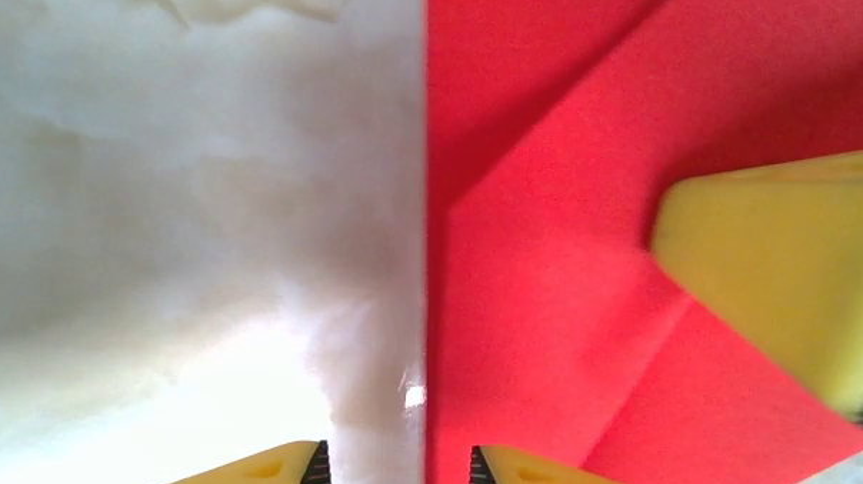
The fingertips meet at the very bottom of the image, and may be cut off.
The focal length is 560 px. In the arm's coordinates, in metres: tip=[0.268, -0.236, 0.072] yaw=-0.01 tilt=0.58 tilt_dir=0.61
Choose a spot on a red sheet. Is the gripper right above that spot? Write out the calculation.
Red sheet: pixel (613, 60)
Going straight down, the gripper lands at: (292, 370)
Gap right in the picture ≈ 0.041 m
Gap up in the picture ≈ 0.070 m
Picture right, in the arm's axes = (cos(yaw), sin(yaw)) = (cos(-0.01), sin(-0.01)) = (1.000, -0.010)
Picture up, in the arm's axes = (-sin(yaw), cos(yaw)) = (0.010, 1.000)
Move = gap right · picture right + gap up · picture up = 0.041 · (1.000, -0.010) + 0.070 · (0.010, 1.000) = (0.042, 0.070) m
Target = tip + move = (0.268, -0.236) + (0.042, 0.070) = (0.310, -0.166) m
Length of the move = √(0.042² + 0.070²) = 0.082 m
Lined up (within 0.02 m)? 0.082 ≥ 0.02, so no
